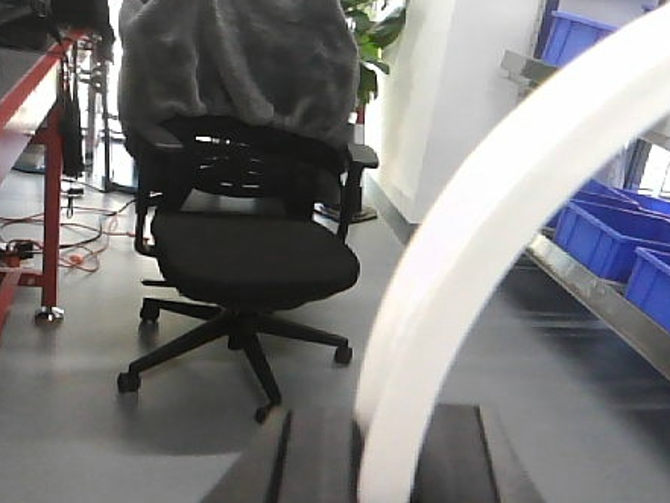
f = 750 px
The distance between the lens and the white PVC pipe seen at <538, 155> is 0.08 metres.
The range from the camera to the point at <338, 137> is 2.10 metres.
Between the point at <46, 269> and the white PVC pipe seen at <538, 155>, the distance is 2.23 metres.
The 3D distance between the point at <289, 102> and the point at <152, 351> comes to 0.76 metres.
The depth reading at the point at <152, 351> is 1.93 metres.
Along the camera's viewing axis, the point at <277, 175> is 2.12 metres out.
